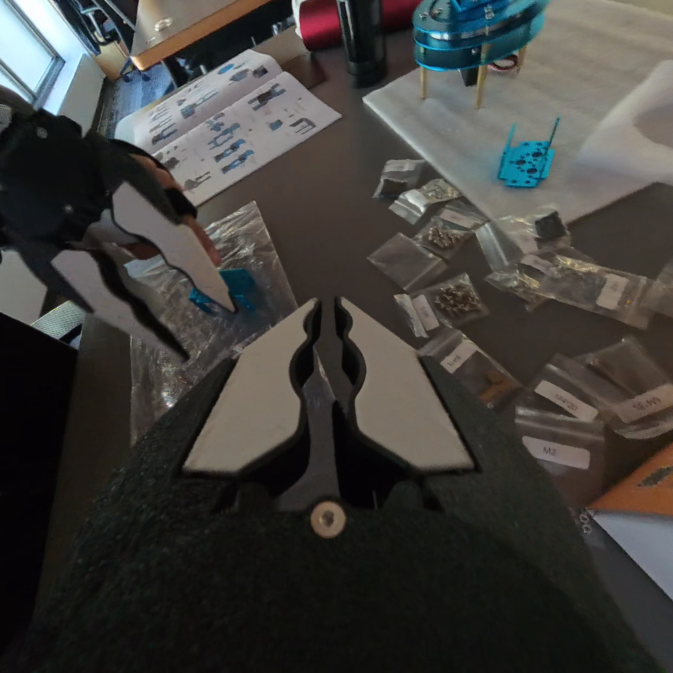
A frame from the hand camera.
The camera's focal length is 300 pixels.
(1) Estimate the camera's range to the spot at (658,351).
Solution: 17.8cm
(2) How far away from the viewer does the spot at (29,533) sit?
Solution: 30.6cm
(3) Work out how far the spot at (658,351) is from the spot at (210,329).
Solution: 32.8cm
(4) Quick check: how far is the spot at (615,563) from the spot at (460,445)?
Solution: 15.4cm
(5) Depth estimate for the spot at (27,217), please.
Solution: 17.7cm
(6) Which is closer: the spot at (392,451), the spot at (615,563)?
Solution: the spot at (392,451)
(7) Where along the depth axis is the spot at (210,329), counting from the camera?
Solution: 28.3cm
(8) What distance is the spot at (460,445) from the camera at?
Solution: 6.9cm
